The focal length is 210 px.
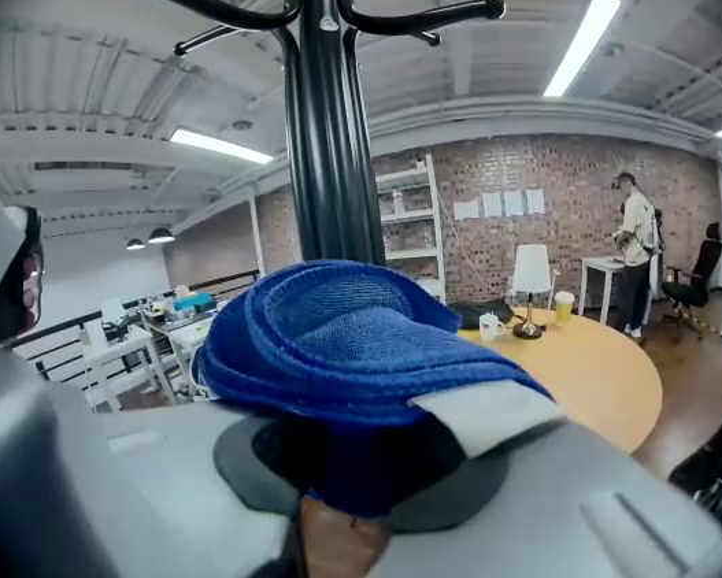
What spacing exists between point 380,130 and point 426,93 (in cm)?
71.7

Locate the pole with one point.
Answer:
(329, 178)

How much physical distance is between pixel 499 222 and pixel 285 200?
3.045m

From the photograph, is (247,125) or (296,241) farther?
(296,241)

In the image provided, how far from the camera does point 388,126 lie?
6.295 feet

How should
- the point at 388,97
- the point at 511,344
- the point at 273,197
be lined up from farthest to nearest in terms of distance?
1. the point at 273,197
2. the point at 388,97
3. the point at 511,344

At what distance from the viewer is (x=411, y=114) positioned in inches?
66.50

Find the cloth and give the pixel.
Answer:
(341, 343)

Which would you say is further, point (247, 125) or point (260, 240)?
point (260, 240)

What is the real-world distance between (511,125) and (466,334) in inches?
99.03

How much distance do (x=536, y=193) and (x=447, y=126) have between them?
1289 mm

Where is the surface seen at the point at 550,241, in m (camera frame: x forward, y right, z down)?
(1.788, 2.129, -0.508)

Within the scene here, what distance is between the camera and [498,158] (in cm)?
181.0

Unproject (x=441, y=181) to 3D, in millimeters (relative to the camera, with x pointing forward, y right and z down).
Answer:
(2142, 945, -1258)

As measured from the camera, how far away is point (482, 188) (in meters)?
1.977

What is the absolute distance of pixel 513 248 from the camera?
199.8cm

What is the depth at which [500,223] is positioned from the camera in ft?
6.545

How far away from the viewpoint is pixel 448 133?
75.73 inches

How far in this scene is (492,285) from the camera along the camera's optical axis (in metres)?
2.199
